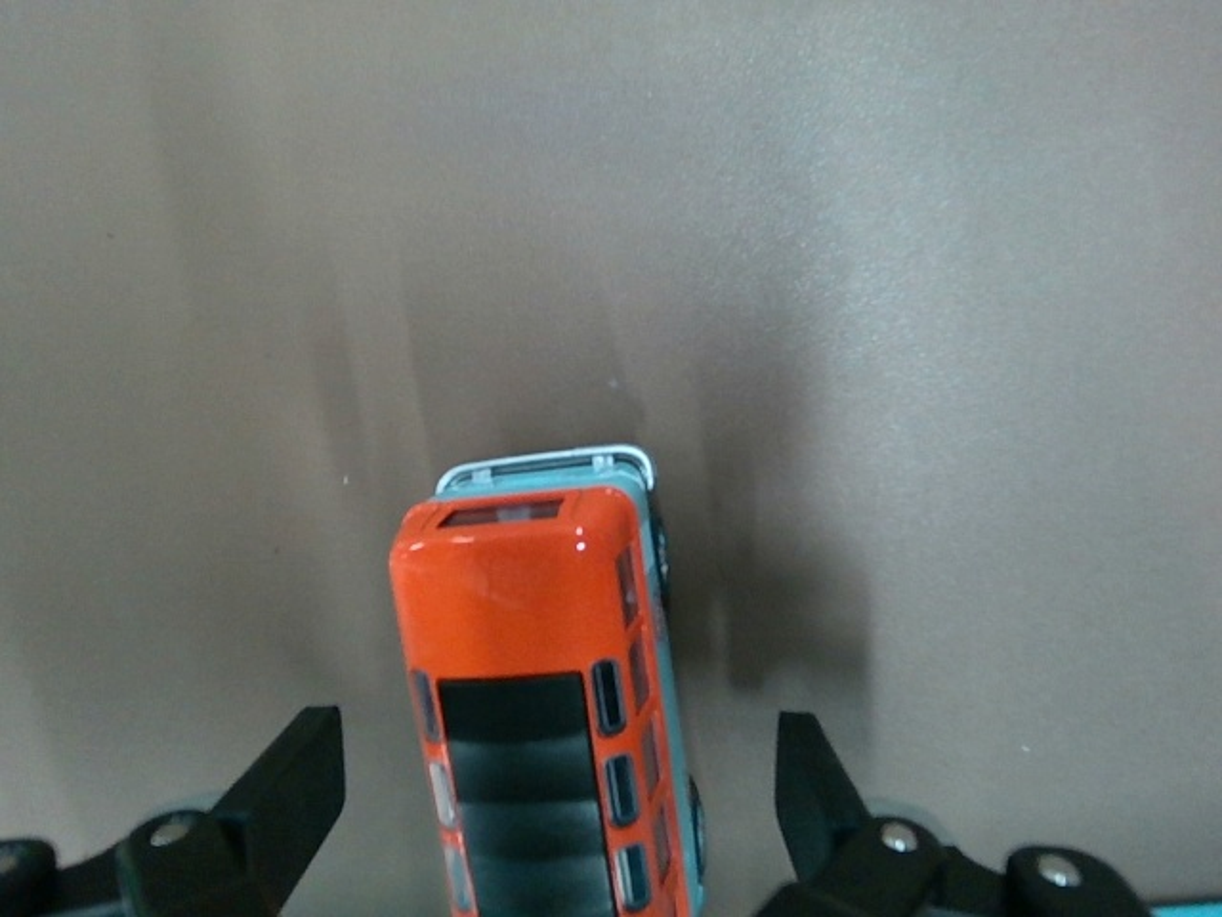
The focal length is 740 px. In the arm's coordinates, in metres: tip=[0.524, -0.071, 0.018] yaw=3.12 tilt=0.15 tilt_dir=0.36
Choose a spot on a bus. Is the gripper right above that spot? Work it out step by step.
Bus: at (545, 650)
Going straight down, the gripper lands at: (567, 730)
Error right in the picture ≈ 0.003 m
Error up in the picture ≈ 0.033 m
Picture right, in the arm's axes = (cos(yaw), sin(yaw)) = (cos(3.12), sin(3.12)) = (-1.000, 0.022)
Picture up, in the arm's axes = (-sin(yaw), cos(yaw)) = (-0.022, -1.000)
Move = error right × picture right + error up × picture up = 0.003 × (-1.000, 0.022) + 0.033 × (-0.022, -1.000) = (-0.004, -0.033) m
Target = tip + move = (0.524, -0.071) + (-0.004, -0.033) = (0.520, -0.104) m
Distance to move = √((-0.004)² + (-0.033)²) = 0.033 m
Lined up (within 0.02 m)? 0.033 ≥ 0.02, so no
